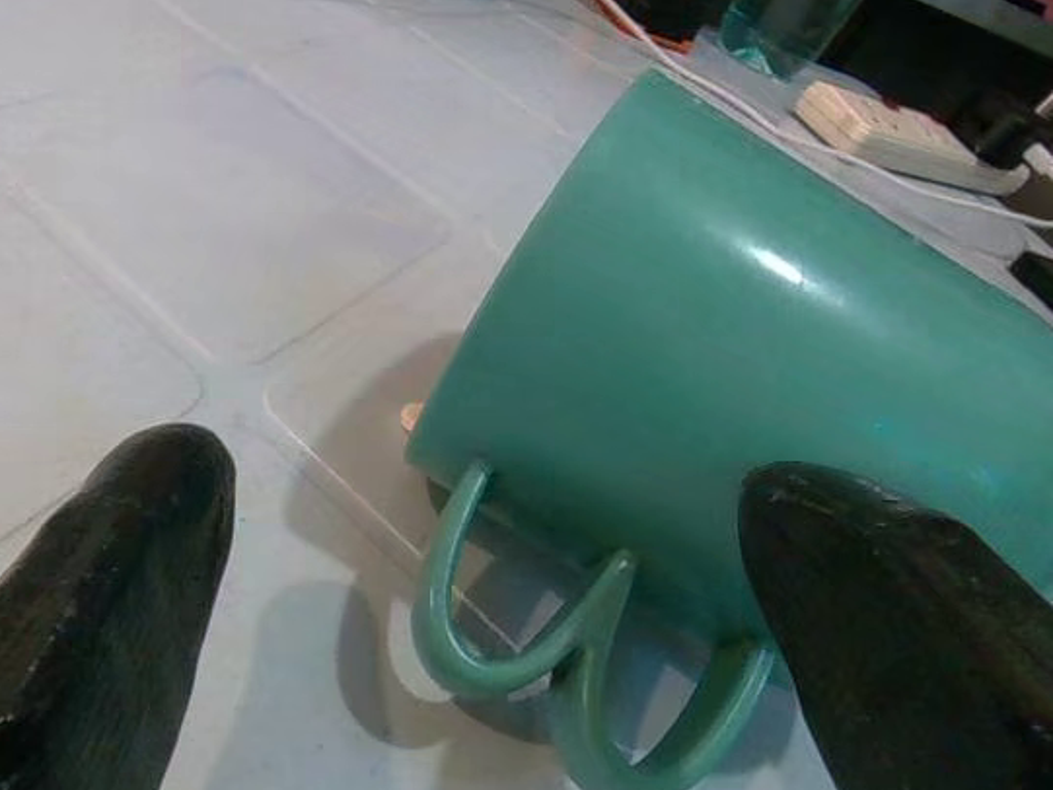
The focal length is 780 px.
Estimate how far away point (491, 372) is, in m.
0.115
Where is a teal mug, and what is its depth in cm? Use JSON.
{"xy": [705, 318], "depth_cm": 10.9}
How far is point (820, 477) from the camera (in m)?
0.089
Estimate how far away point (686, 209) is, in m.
0.112
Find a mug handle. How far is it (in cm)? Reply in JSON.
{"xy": [571, 648], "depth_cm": 11.7}
